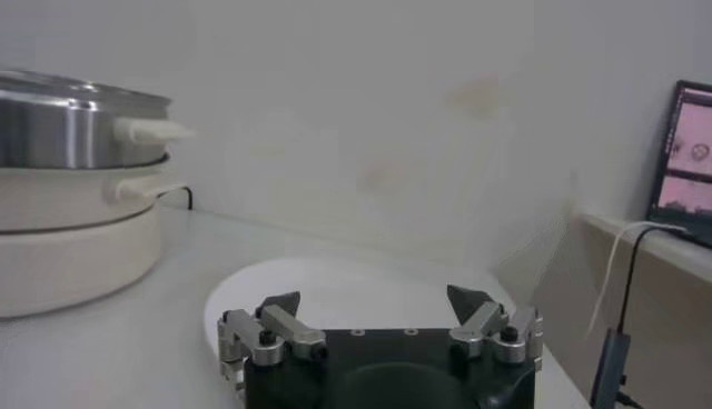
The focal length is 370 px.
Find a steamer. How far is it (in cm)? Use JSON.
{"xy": [78, 189], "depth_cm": 34.2}
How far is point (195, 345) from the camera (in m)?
0.357
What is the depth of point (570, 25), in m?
0.631
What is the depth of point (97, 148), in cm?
34.8
